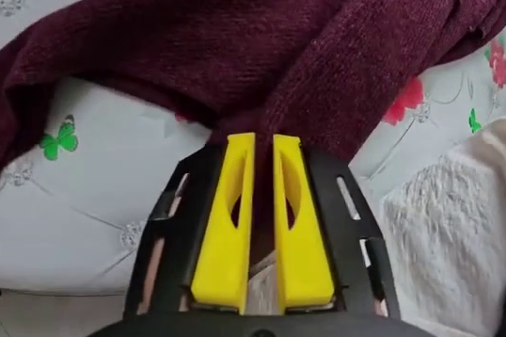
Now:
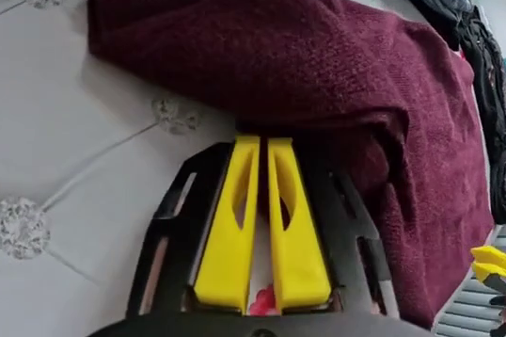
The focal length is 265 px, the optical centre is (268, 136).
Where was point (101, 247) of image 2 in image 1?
out of view
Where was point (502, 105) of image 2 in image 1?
out of view
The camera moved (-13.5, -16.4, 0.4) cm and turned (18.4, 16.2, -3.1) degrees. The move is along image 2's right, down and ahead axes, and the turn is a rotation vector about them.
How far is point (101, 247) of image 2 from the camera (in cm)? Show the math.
Match in image 1: out of view, so can't triangulate
Estimated depth ≈ 14.9 cm
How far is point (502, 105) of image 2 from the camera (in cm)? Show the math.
Match in image 1: out of view, so can't triangulate
Estimated depth ≈ 97.2 cm
